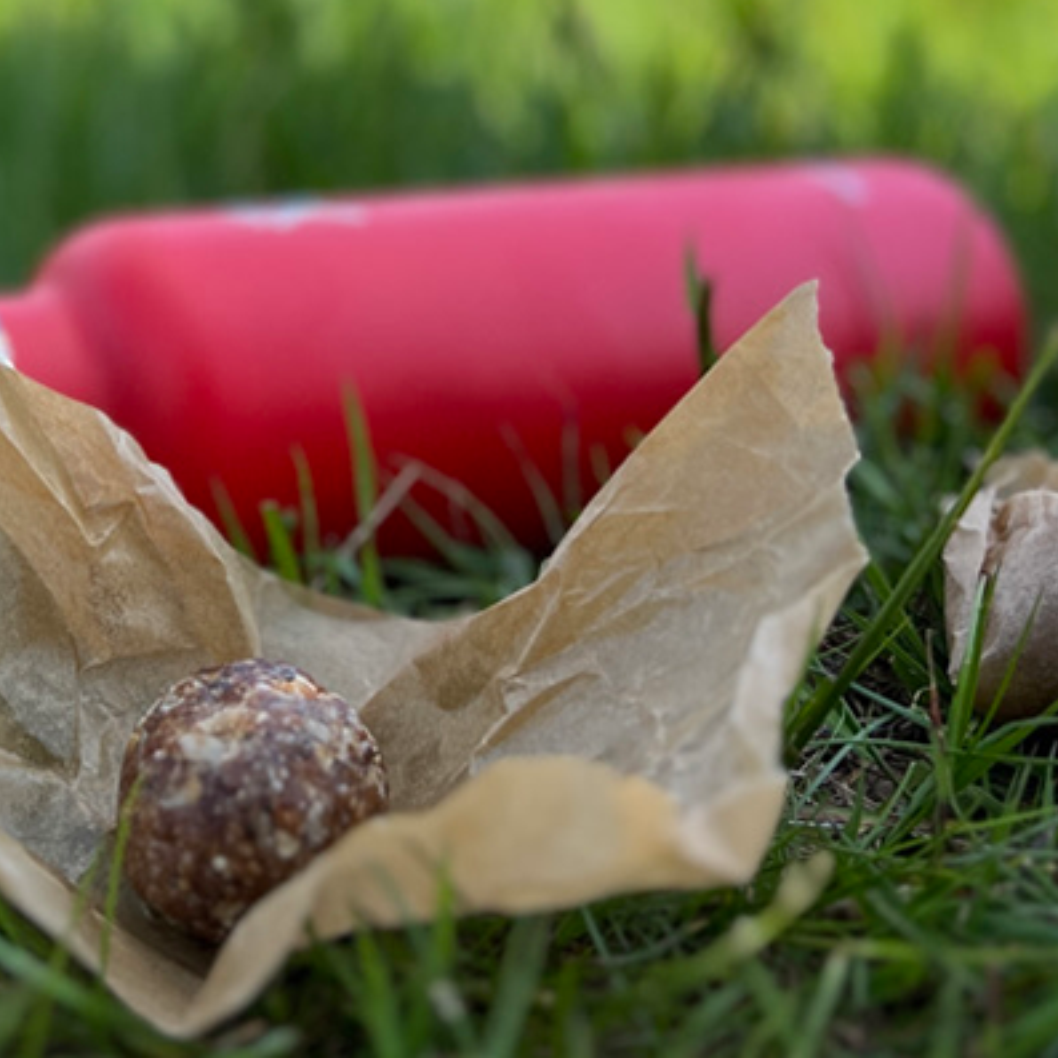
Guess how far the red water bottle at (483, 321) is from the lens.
Around 19.6 in.
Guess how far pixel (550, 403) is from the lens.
Around 19.5 in.
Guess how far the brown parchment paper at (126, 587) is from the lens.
Around 15.6 in.
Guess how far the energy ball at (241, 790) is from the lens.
Around 13.6 in.
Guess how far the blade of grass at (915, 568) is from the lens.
Around 14.8 in.
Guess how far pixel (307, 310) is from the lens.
Around 19.3 in.
